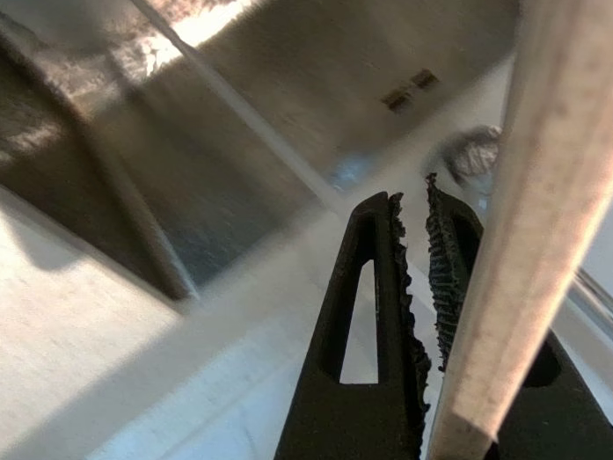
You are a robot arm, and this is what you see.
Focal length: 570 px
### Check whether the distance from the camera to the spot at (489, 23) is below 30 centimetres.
No.

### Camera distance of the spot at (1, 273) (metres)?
About 0.281 metres.

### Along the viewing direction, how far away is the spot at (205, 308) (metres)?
About 0.436 metres.

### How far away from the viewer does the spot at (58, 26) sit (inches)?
About 17.7 inches.

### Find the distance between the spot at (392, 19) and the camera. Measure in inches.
About 19.7 inches.

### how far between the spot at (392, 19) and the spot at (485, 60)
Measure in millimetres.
About 91 millimetres.

